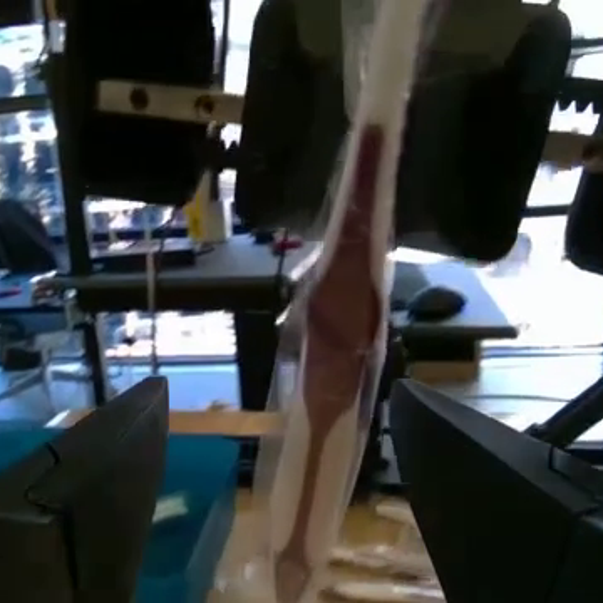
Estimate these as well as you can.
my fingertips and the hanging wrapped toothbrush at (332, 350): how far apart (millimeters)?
24 mm

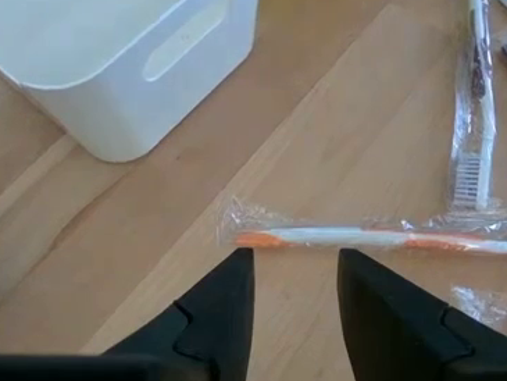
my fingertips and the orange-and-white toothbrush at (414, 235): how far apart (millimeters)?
126 mm

